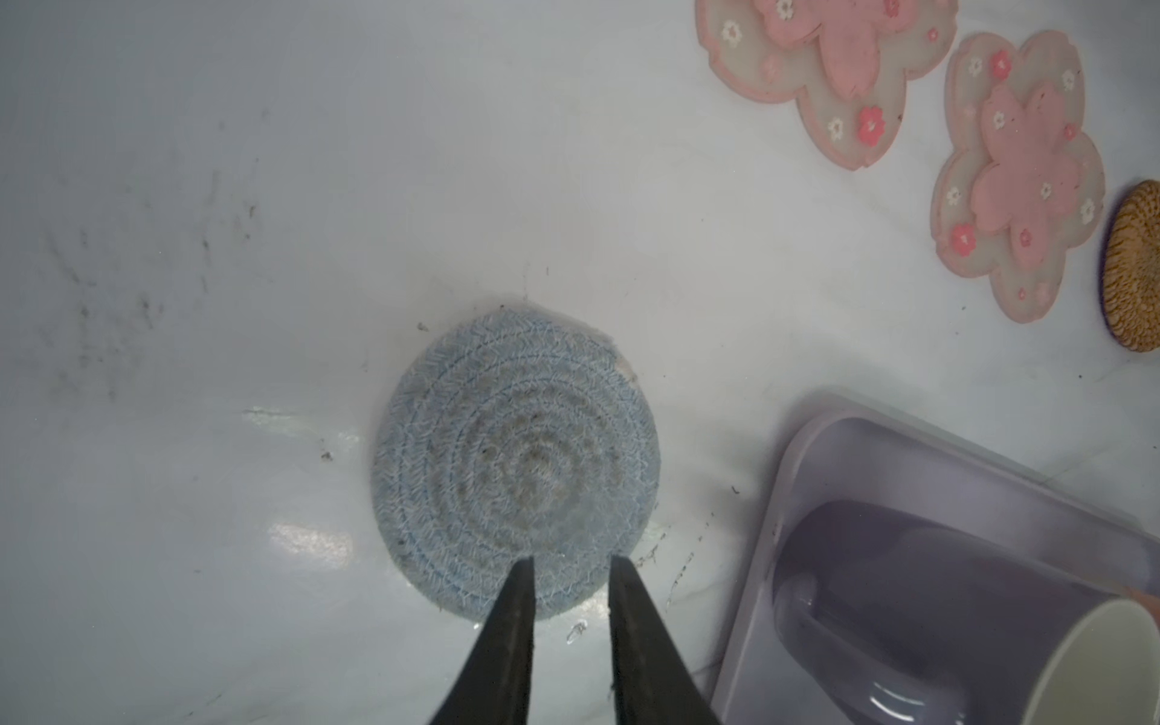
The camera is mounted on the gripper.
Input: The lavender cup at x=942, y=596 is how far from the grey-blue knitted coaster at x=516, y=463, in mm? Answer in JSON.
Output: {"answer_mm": 152}
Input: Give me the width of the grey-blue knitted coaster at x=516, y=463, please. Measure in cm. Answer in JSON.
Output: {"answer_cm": 10.8}
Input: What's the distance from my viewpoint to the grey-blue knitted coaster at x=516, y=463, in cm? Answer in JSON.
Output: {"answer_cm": 15.1}
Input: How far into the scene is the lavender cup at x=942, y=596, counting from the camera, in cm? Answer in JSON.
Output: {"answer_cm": 13.7}
